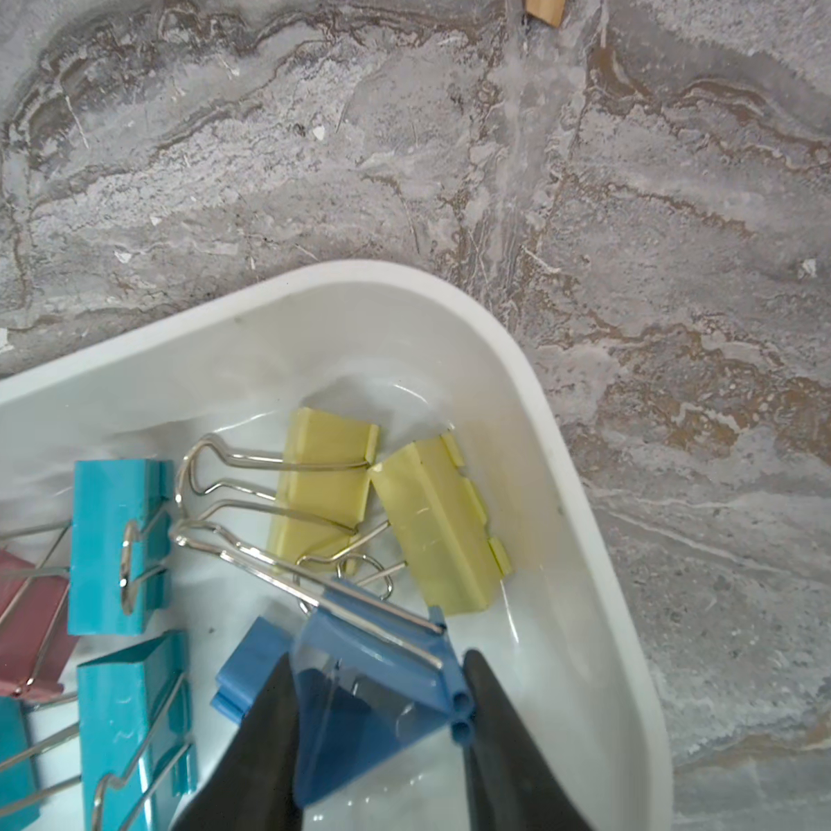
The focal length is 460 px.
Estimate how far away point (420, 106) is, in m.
0.198
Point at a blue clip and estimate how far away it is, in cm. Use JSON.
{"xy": [118, 549], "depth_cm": 14.9}
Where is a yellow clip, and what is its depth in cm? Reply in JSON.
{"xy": [460, 566], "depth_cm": 15.1}
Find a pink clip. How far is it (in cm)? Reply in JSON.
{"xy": [16, 667], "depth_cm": 14.7}
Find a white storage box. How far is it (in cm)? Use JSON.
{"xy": [358, 338], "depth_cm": 15.0}
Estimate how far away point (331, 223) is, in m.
0.194
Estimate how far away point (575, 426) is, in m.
0.178
